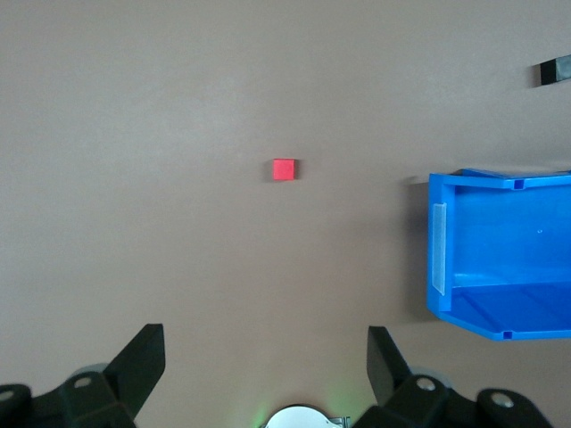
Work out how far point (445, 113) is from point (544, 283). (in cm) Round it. 36 cm
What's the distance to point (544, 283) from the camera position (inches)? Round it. 25 in
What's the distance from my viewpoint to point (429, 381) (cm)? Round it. 10 cm
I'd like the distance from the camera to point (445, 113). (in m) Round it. 0.57 m
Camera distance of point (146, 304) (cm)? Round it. 67 cm
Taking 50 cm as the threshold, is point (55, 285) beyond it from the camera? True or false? true
